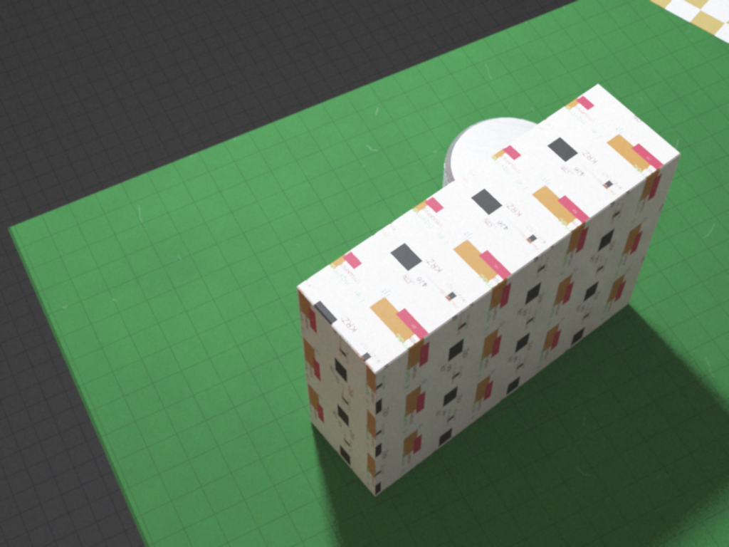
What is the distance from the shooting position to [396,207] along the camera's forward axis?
0.826m

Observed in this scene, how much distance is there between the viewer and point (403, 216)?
0.630 m

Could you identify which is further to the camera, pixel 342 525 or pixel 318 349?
pixel 342 525

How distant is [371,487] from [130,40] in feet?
4.976

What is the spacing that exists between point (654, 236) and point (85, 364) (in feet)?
1.250

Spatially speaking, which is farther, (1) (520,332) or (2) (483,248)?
(1) (520,332)

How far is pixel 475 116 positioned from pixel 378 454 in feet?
0.984

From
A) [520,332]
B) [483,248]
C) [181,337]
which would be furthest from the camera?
[181,337]

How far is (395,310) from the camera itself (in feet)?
1.970

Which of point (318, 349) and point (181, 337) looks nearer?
point (318, 349)

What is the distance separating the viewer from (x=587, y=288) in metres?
0.706

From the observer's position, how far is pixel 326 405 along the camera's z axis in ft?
2.266

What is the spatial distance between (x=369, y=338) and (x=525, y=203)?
11.4 cm

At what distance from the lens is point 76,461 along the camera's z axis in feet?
5.473

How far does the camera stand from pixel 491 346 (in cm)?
66.6

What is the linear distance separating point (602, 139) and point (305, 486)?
26.5cm

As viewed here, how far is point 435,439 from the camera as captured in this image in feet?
2.349

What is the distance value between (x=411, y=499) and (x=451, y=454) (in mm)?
38

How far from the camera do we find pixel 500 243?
621 mm

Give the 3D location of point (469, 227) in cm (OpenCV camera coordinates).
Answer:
(5.4, -2.4, 62.6)

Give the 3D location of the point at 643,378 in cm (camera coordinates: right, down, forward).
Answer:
(17.4, 6.5, 75.7)

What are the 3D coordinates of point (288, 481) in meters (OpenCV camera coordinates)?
(-0.045, 0.123, 0.722)

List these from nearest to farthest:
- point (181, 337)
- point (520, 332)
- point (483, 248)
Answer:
point (483, 248) < point (520, 332) < point (181, 337)
